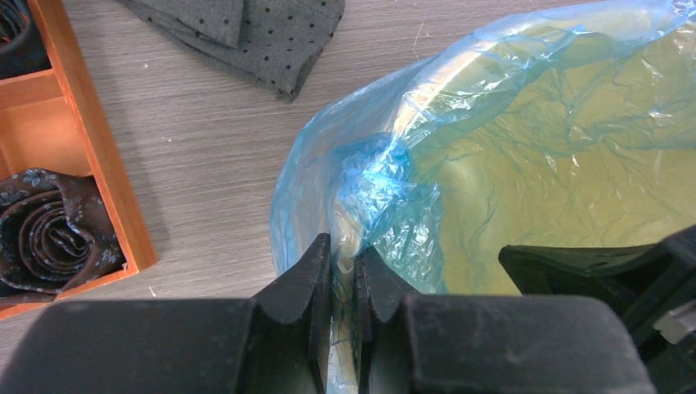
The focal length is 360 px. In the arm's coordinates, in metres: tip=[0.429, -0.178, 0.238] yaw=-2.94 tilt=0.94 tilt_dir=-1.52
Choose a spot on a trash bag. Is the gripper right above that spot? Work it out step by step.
Trash bag: at (525, 165)
Going straight down, the gripper lands at: (301, 226)
Gap right in the picture ≈ 0.176 m
Gap up in the picture ≈ 0.054 m
Picture right, in the arm's axes = (cos(yaw), sin(yaw)) = (cos(-2.94), sin(-2.94)) = (-0.980, -0.200)
Picture up, in the arm's axes = (-sin(yaw), cos(yaw)) = (0.200, -0.980)
Move = gap right × picture right + gap up × picture up = 0.176 × (-0.980, -0.200) + 0.054 × (0.200, -0.980) = (-0.162, -0.088) m
Target = tip + move = (0.429, -0.178) + (-0.162, -0.088) = (0.267, -0.266) m
Length of the move = √((-0.162)² + (-0.088)²) = 0.184 m
Lined up (within 0.02 m)? 0.184 ≥ 0.02, so no
